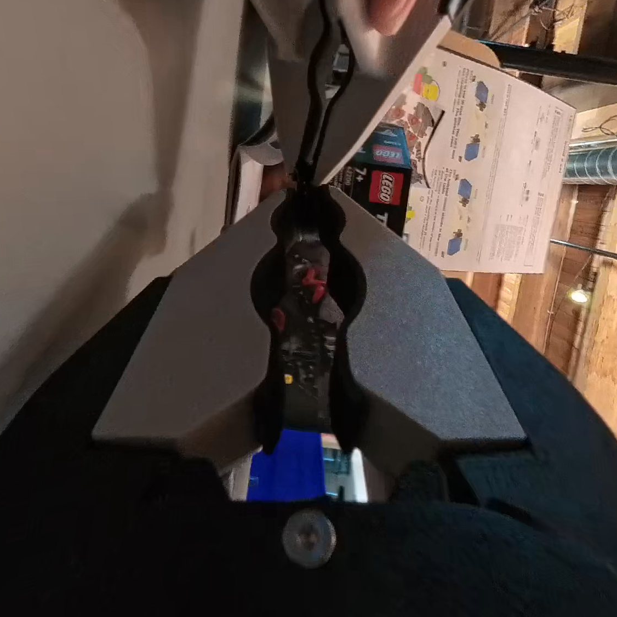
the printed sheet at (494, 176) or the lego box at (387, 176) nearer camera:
lego box
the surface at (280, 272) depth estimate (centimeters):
10.9
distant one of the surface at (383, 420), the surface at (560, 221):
surface at (560, 221)
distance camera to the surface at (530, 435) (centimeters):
6.9
